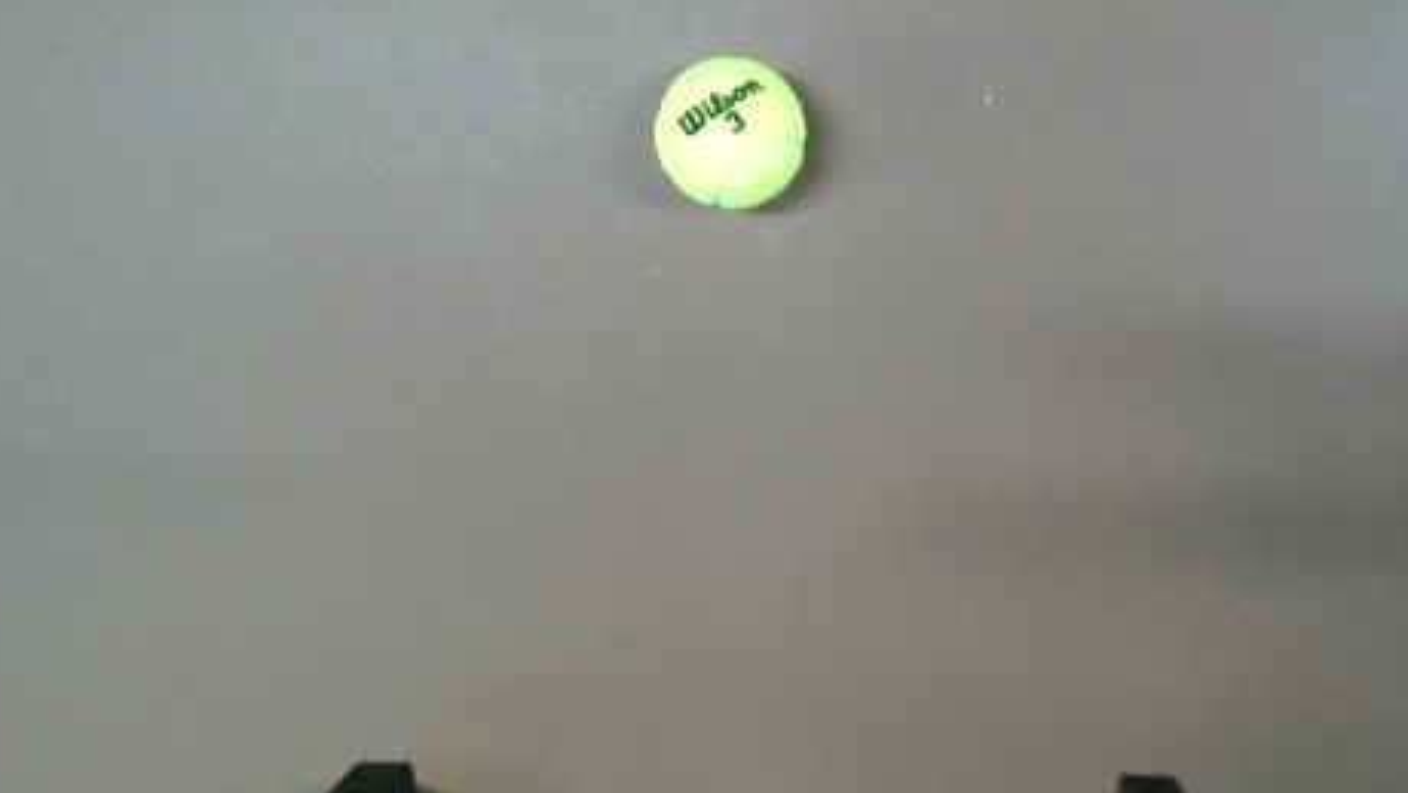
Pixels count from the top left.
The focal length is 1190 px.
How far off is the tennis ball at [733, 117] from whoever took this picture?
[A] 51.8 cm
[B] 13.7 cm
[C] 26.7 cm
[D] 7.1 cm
A
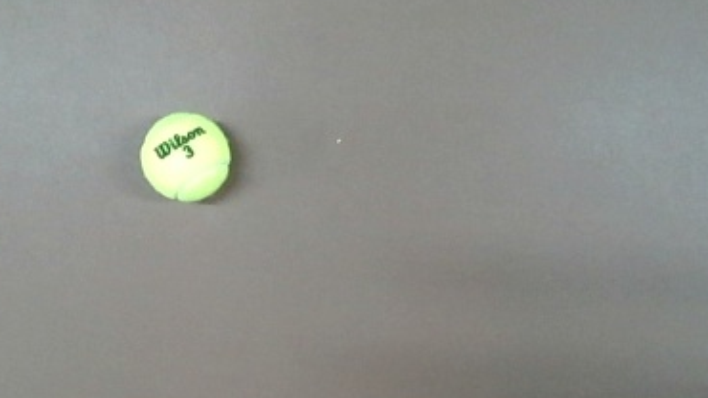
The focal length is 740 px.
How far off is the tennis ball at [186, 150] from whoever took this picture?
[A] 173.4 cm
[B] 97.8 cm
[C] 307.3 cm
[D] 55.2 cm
D
